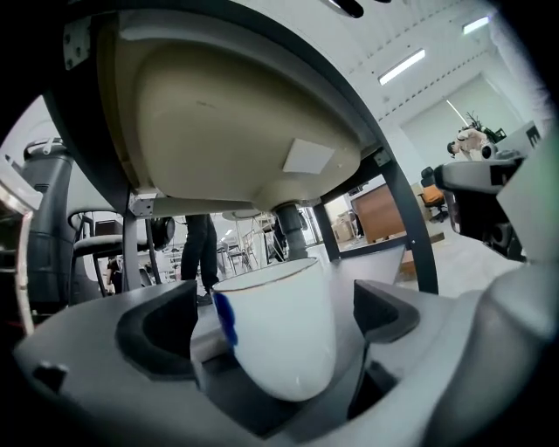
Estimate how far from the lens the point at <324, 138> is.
17.9 centimetres.

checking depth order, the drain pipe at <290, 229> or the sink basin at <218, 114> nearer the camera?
The sink basin.

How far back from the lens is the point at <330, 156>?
20.6 centimetres.

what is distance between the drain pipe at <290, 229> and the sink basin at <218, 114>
19.1 centimetres.

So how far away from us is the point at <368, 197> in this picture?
85.9 centimetres.

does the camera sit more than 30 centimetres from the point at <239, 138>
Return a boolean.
False

